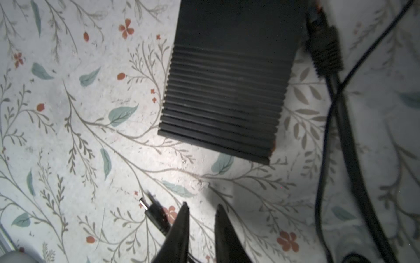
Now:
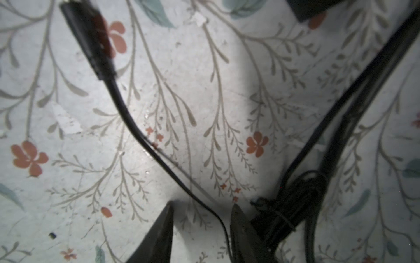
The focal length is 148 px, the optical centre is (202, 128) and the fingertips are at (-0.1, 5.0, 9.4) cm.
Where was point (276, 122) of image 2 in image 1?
[292, 218]
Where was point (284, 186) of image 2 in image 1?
out of view
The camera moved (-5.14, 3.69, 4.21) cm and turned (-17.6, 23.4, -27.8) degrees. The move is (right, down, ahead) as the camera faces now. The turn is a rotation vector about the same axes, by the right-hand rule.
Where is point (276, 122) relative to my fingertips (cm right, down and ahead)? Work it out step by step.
Match in image 1: (292, 218)
Lens distortion: small
Without the rotation = (292, 218) rotated by (17.6, -23.4, 27.8) degrees = (188, 171)
Disparity in x = 188 − 276 = -88 px
Pixels from centre = 188 − 202 = -14 px
Depth = (focal length × move right − pixels from centre × move ahead) ÷ disparity = (148 × (-5.14) − (-14) × 4.21) ÷ (-88) = (-760.72 − (-58.94)) ÷ (-88) = -701.78 ÷ (-88) = 8.0 cm
Right of the camera = (x − centre x) × depth ÷ focal length = (276 − 202) × 8.0 ÷ 148 = 4.0 cm
Down from the camera = (y − centre y) × depth ÷ focal length = (122 − 128) × 8.0 ÷ 148 = -0.3 cm
Offset = (right, down, depth) − fingertips = (4.0, -0.3, 8.0) − (-0.1, 5.0, 9.4) = (4.1, -5.3, -1.4) cm
Between the fingers? no
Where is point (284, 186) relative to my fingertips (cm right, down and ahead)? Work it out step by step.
Match in image 1: out of view, so can't triangulate
Depth by eye ≈ 9.6 cm
Right of the camera ≈ 5.3 cm
Down from the camera ≈ 3.5 cm
Offset = (right, down, depth) − fingertips = (5.3, 3.5, 9.6) − (-0.1, 5.0, 9.4) = (5.4, -1.5, 0.2) cm
Between the fingers? no
